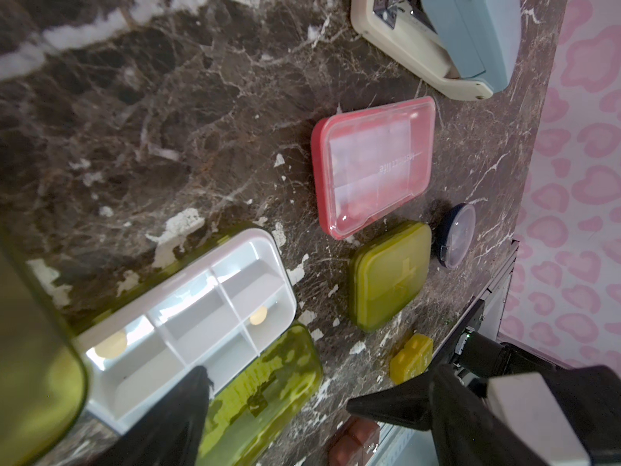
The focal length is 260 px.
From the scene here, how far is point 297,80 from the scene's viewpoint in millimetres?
137

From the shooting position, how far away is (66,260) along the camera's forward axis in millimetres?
98

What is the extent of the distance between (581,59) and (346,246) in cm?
59.7

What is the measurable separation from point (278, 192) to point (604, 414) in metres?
0.161

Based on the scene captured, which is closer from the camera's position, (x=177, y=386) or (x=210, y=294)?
(x=177, y=386)

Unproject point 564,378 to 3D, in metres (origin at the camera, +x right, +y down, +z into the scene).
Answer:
(0.106, 0.056, 0.105)

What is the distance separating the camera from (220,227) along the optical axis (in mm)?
131

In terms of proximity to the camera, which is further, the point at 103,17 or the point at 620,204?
the point at 620,204

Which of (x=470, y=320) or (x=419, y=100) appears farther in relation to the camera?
(x=470, y=320)

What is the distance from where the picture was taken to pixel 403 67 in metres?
0.186

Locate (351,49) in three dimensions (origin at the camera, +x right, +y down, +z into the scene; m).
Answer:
(0.025, -0.102, 0.154)

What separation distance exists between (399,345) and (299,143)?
0.870ft

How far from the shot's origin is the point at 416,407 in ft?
0.669

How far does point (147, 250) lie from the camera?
11.4cm

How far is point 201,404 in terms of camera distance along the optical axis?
8.8 cm

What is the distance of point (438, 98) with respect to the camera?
226 millimetres

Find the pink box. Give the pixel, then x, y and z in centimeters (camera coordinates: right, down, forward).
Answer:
(373, 166), at (3.9, -3.8, 15.7)

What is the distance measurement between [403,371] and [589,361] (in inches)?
26.25
